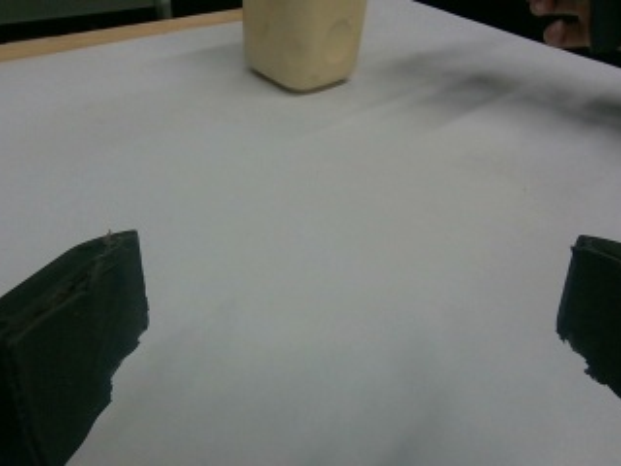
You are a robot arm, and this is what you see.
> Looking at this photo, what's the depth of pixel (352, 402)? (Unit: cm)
16.2
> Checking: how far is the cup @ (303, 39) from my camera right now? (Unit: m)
0.323
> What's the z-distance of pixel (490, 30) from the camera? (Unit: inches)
22.1
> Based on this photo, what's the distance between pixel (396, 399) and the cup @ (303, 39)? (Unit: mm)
268
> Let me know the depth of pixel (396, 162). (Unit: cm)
29.4
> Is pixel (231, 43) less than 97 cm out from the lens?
Yes.
